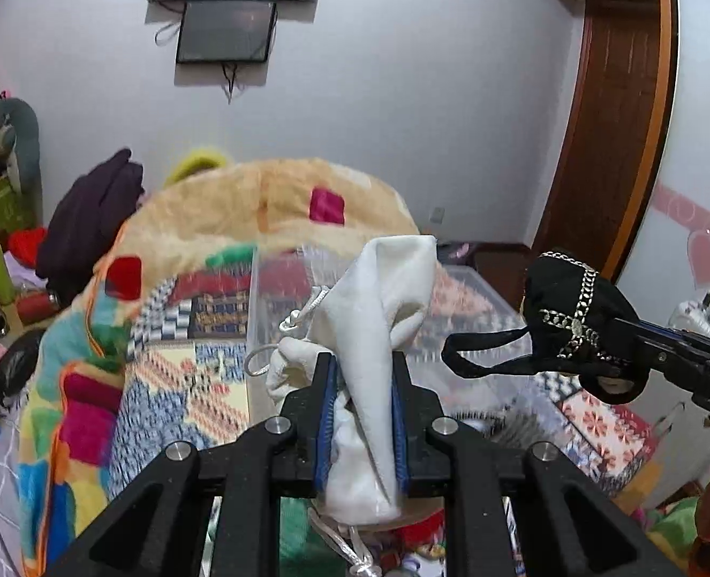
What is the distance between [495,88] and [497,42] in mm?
292

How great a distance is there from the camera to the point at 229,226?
645mm

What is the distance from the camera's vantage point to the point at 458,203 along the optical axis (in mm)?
1874

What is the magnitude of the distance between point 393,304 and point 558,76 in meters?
2.42

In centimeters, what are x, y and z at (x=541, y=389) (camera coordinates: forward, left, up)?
(32.3, -21.4, -11.8)

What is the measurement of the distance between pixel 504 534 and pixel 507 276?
208.0cm

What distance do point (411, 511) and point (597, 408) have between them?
359mm

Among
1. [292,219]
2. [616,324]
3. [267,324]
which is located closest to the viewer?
[616,324]

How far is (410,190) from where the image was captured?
5.672 feet

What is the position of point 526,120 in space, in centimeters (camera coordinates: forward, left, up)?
(167.9, -108.1, 105.7)

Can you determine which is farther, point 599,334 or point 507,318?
point 507,318

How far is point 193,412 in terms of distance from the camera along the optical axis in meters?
0.23

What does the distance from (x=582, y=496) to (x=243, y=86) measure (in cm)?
154.5

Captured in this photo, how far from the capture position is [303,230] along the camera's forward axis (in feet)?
2.13

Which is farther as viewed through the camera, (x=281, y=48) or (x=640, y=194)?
(x=281, y=48)

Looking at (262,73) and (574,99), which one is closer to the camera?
(262,73)

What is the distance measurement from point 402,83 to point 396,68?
0.08 meters

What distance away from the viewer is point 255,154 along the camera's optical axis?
1369mm

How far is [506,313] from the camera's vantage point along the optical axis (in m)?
0.31

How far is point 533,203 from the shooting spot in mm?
2075

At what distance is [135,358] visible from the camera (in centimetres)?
26.8

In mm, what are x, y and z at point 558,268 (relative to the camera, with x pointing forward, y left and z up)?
(151, -108, 10)

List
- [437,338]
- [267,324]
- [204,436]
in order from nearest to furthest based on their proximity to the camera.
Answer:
[204,436] → [267,324] → [437,338]
